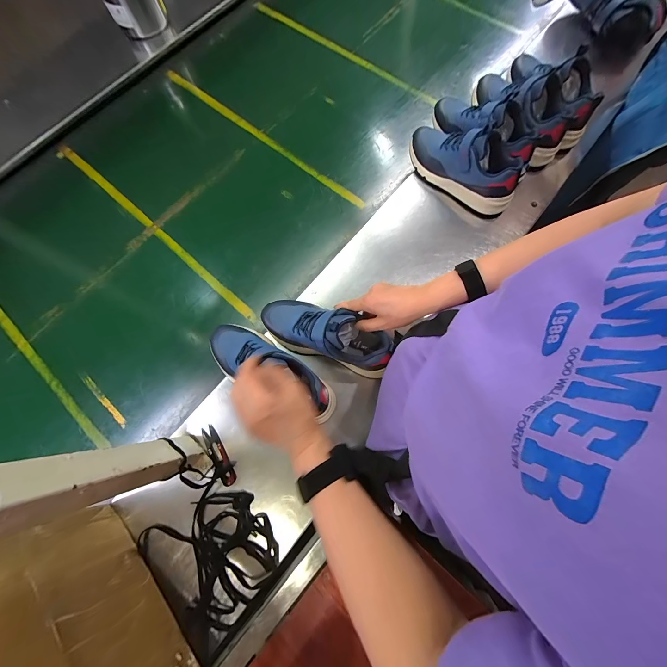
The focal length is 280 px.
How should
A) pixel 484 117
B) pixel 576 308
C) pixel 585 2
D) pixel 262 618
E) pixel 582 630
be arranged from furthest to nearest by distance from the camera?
pixel 585 2
pixel 484 117
pixel 262 618
pixel 576 308
pixel 582 630

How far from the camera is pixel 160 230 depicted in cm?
63.4

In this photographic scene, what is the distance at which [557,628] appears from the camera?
112 mm

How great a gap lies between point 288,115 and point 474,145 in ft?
1.573

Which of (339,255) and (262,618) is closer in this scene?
(262,618)

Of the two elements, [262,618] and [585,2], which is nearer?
[262,618]

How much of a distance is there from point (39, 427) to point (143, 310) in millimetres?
273

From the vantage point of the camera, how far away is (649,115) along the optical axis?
601 millimetres

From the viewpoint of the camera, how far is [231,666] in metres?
0.362

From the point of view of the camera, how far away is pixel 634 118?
619 millimetres

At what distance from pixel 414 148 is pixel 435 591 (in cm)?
71.2

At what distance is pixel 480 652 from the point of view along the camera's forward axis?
0.502 ft

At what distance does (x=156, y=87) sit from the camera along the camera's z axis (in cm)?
76.0

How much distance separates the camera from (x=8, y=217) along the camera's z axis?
69.7 centimetres

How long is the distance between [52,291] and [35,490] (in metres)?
0.817

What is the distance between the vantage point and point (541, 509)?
132mm

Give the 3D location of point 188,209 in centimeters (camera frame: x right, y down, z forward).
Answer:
(-32.8, -28.0, 63.3)

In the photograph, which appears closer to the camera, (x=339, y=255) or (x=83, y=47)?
(x=339, y=255)

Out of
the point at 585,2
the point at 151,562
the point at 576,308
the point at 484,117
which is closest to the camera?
the point at 576,308

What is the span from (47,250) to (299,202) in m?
0.714

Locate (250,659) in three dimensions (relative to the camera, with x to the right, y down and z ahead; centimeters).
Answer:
(-11.0, 42.8, 36.8)

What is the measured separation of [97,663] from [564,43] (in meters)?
1.461

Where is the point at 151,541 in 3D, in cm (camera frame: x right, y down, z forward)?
(-28.2, 32.3, 43.5)
